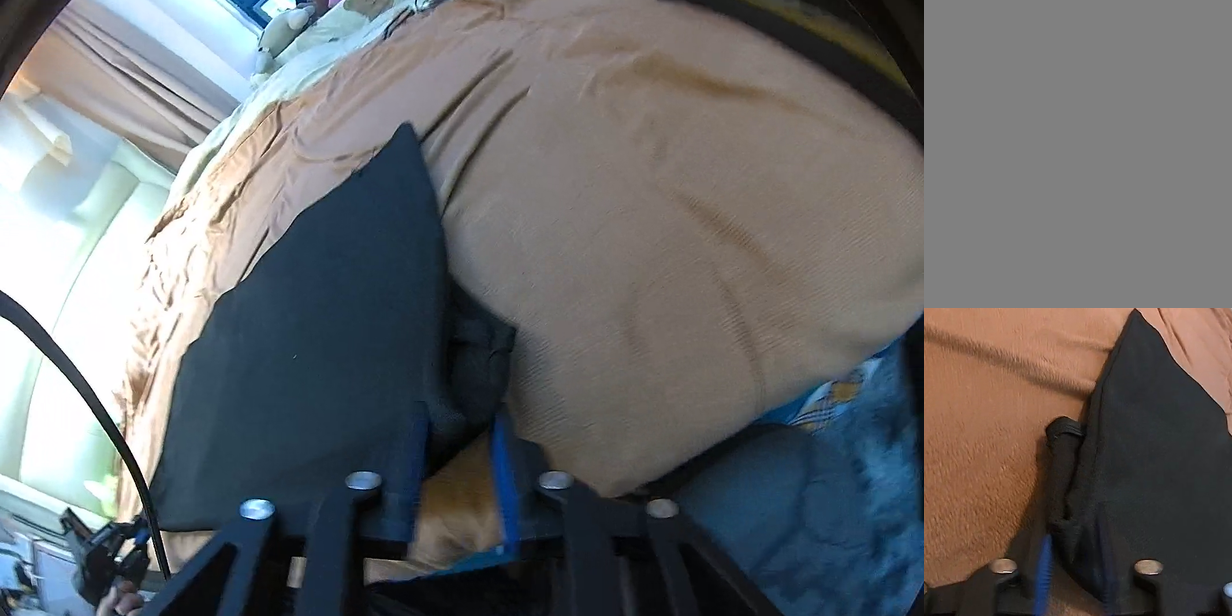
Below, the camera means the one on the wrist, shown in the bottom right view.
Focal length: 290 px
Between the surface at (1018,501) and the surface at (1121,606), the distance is 83 millimetres.
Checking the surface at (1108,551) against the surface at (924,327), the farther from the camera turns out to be the surface at (924,327).
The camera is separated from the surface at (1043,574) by 81 millimetres.
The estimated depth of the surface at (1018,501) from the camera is 140 millimetres.
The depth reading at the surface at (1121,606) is 70 millimetres.
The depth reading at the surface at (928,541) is 106 millimetres.
